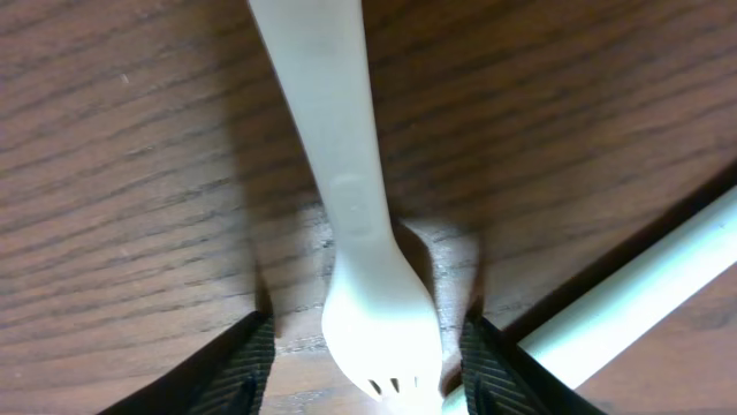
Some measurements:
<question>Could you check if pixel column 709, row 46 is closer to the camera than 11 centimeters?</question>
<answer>yes</answer>
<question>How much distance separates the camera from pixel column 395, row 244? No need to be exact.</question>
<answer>8 centimeters</answer>
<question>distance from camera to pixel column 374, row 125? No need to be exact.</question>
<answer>7 centimeters</answer>
